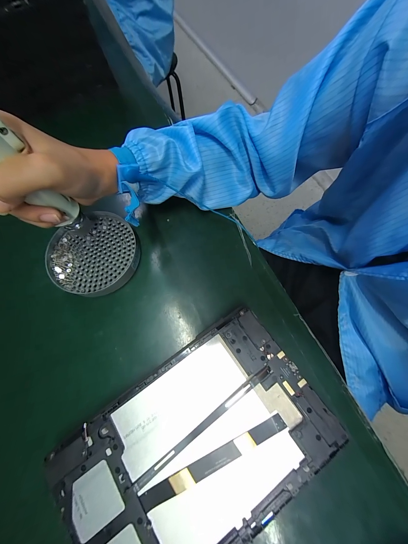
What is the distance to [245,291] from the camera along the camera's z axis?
25.6 cm

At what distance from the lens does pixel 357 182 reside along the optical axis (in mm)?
270

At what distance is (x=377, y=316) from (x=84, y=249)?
0.441m

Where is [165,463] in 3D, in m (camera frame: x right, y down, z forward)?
(-0.035, 0.173, 0.182)

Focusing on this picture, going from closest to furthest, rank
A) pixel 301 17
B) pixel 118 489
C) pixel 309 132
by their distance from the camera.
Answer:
pixel 118 489, pixel 309 132, pixel 301 17

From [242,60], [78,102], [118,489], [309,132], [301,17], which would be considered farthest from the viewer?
[242,60]

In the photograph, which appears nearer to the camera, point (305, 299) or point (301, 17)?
point (305, 299)

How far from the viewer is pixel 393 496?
0.190 m

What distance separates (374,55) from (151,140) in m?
0.208

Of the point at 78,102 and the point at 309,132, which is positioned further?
the point at 78,102

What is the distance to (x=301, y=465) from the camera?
0.590 ft

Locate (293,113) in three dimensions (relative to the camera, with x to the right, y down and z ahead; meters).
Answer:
(0.101, -0.179, 0.226)

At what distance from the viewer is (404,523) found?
182 mm

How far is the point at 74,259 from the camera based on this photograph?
0.875 ft

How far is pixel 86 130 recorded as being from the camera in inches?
15.96

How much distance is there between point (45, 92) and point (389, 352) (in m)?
0.706

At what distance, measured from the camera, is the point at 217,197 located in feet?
0.916

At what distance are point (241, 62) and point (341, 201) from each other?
1.532 metres

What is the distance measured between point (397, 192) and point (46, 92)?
52.7 cm

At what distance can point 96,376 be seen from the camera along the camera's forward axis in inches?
8.67

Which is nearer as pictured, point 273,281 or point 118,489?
point 118,489

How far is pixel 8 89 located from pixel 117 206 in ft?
0.880

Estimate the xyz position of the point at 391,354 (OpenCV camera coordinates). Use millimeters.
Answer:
(297, 130, 318)
